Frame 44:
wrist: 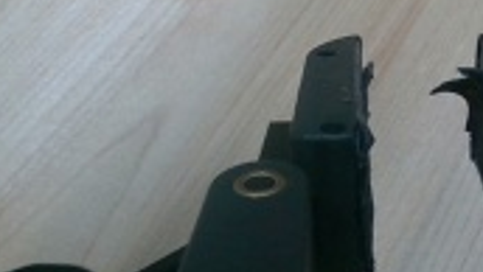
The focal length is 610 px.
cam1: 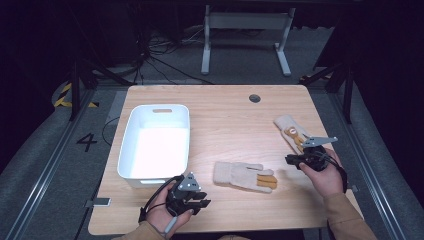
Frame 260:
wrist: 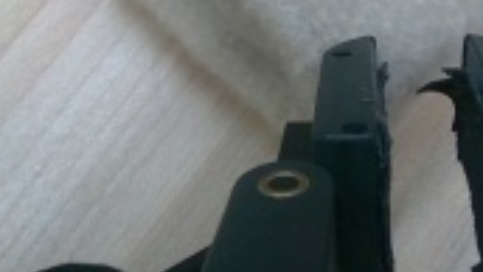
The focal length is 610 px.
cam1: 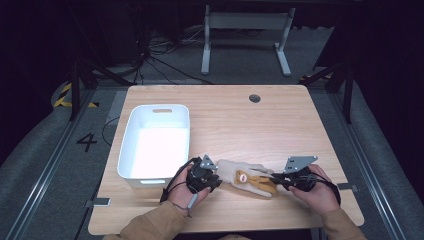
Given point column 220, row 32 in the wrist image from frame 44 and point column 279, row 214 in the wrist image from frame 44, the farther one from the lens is point column 220, row 32 in the wrist image from frame 44.
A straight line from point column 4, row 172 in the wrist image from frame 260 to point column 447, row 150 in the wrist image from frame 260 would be 9cm long.
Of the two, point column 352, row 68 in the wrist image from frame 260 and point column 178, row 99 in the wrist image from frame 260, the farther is point column 178, row 99 in the wrist image from frame 260.
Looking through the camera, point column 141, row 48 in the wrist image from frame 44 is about 17cm away.
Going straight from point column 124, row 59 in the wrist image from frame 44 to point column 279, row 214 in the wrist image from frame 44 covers 10cm.
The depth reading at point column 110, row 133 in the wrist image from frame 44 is 16cm.
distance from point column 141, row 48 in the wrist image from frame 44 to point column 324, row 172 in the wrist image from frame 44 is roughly 10cm
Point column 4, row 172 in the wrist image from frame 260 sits 14cm from the camera.
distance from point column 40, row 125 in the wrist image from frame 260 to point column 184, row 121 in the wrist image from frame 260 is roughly 3cm
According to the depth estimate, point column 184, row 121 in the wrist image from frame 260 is 14cm from the camera.
